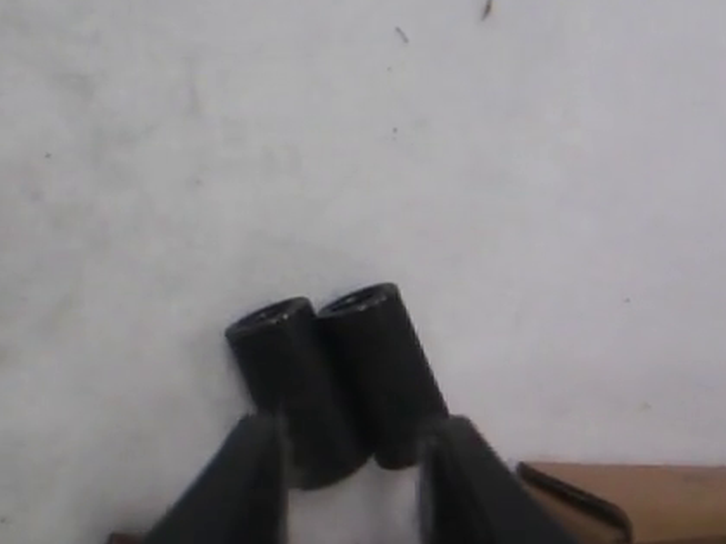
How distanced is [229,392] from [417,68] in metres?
0.080

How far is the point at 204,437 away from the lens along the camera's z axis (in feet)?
0.558

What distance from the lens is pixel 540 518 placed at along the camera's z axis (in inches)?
3.55

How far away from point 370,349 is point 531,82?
0.246ft

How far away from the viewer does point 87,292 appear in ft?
0.532

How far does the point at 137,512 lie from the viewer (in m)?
0.166

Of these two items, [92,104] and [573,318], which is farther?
[573,318]

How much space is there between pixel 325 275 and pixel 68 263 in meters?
0.051

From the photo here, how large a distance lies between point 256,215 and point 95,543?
0.070 m

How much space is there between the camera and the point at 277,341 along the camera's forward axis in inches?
6.25

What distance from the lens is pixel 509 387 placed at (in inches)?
7.54

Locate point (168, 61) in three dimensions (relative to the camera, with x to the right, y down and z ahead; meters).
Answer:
(-0.038, -0.042, 0.166)

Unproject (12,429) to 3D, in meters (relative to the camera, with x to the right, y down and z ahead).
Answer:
(-0.065, 0.029, 0.158)

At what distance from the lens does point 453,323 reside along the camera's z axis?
0.187m

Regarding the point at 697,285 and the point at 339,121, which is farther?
the point at 697,285

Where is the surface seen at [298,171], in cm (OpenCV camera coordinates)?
(-1.3, -2.1, 17.5)

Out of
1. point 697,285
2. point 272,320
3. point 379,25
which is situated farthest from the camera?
point 697,285

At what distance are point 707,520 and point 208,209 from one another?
110 mm

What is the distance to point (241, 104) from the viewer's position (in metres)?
0.171

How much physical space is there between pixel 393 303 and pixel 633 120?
0.081 m

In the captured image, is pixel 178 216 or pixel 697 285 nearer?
pixel 178 216

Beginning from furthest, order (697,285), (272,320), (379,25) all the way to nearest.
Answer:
(697,285) > (379,25) > (272,320)

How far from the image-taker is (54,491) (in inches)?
6.34
